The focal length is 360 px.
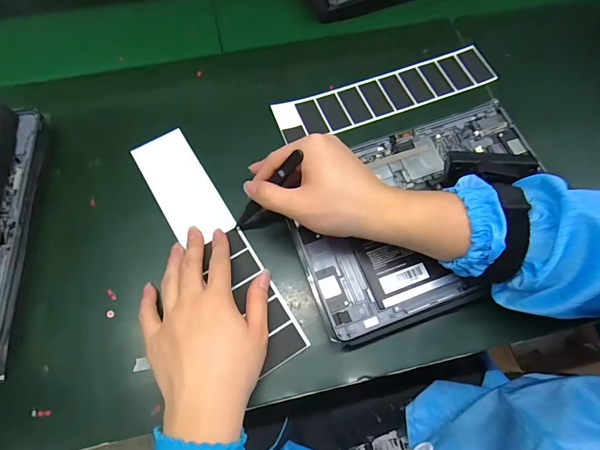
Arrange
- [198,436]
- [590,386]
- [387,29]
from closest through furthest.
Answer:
[198,436], [590,386], [387,29]

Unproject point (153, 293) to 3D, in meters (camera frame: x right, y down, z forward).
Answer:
(-0.132, 0.062, 0.323)

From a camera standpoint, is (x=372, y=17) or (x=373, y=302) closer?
(x=373, y=302)

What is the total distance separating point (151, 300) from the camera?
317 mm

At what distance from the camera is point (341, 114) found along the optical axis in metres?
0.409

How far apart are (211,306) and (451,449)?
0.749 feet

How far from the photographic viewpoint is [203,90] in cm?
41.1

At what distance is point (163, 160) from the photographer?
38.4 cm

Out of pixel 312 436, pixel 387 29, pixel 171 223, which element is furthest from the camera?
pixel 387 29

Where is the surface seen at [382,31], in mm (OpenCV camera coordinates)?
(106, -248, 459)

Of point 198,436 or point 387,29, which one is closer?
point 198,436

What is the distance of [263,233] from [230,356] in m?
0.126

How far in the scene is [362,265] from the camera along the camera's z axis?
31.9cm

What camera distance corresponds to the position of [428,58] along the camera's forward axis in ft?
1.443

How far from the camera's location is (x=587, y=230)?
23.5cm

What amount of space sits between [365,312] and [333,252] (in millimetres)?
59

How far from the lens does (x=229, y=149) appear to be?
420 mm

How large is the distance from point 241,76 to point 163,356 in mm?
312

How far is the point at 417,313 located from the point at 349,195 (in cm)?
12.0

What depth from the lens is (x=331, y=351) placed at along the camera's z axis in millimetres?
315

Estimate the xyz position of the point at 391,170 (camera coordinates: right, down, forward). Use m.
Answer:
(0.091, -0.054, 0.355)

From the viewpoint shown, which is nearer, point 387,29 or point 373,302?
point 373,302

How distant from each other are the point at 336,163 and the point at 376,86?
0.202 metres
